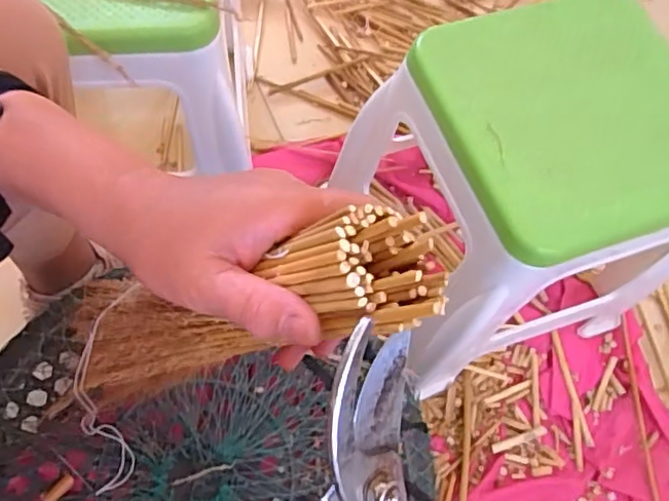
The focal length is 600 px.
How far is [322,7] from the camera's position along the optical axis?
0.962 meters

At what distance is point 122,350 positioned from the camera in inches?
13.34

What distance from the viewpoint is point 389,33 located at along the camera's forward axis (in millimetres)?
949

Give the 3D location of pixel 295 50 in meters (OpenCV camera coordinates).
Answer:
(-0.061, -0.311, 0.928)

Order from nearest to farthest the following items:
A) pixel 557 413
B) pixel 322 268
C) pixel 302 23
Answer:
pixel 322 268, pixel 557 413, pixel 302 23

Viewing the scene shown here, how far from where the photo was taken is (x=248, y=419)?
48.5cm

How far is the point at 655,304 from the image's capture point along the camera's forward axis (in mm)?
818

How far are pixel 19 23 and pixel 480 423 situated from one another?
623 mm

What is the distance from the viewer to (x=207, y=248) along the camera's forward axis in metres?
0.240

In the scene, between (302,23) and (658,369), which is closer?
(658,369)

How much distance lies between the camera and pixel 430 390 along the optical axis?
723 mm

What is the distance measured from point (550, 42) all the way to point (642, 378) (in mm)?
457

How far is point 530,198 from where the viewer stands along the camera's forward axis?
48.6 cm

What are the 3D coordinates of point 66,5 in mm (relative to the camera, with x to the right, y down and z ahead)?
(-239, -218, 518)

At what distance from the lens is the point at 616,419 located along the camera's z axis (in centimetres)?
74.8

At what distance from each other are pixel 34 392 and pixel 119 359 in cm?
17.0

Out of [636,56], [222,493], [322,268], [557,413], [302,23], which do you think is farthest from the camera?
[302,23]

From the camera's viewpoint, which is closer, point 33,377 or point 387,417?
point 387,417

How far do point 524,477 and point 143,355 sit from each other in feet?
1.779

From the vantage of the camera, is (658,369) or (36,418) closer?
(36,418)

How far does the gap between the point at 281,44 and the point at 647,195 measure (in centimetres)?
61.7

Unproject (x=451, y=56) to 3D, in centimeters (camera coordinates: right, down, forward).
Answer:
(10.2, -17.0, 53.2)

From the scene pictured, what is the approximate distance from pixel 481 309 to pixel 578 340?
0.967 ft
